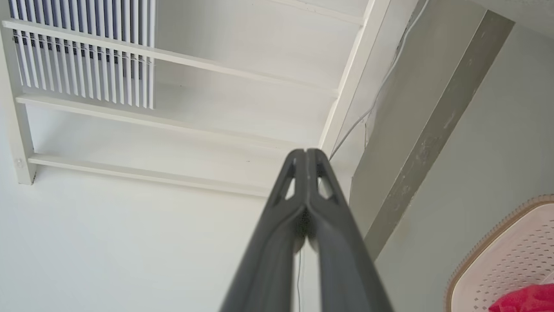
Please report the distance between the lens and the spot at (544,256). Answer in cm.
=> 41.7 centimeters.
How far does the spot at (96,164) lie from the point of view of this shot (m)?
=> Its depth is about 0.950 meters.
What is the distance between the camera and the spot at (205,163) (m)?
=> 1.033 meters, roughly.
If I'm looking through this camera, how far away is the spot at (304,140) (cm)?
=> Looks like 109.6 centimeters.
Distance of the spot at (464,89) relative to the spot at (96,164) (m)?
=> Looks like 0.993 meters.
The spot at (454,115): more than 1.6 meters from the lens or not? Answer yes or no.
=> no
